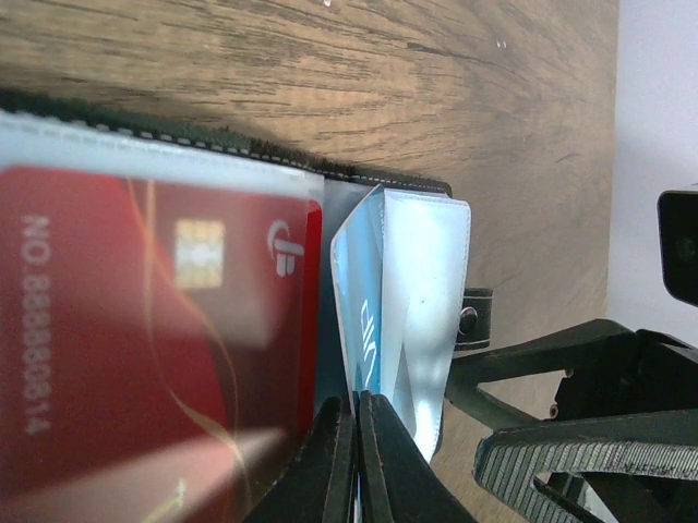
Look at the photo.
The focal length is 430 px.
the point at (543, 331) range from camera - 11.5 inches
the point at (543, 331) → the point at (520, 363) length - 5.6 inches
nearer the camera, the point at (331, 174) or the red card at (154, 328) - the red card at (154, 328)
